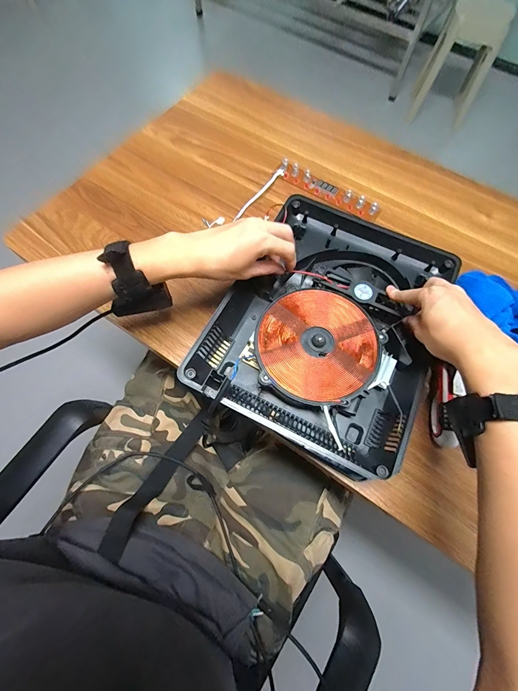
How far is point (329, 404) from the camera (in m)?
0.40
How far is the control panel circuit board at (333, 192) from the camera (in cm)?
56.0
